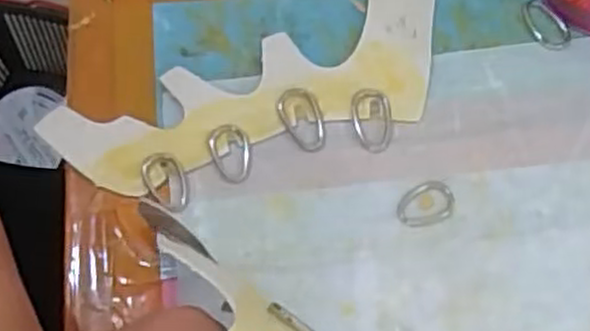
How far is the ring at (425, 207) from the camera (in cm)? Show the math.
Edge pixels: (397, 204), (455, 204)
Physical size ≈ 2.8 cm
Size in the image = 455 - 397 = 58 px
Focal length ≈ 740 px
Depth = focal length · physical size / size in the image = 740 · 2.8 / 58 = 35.7 cm
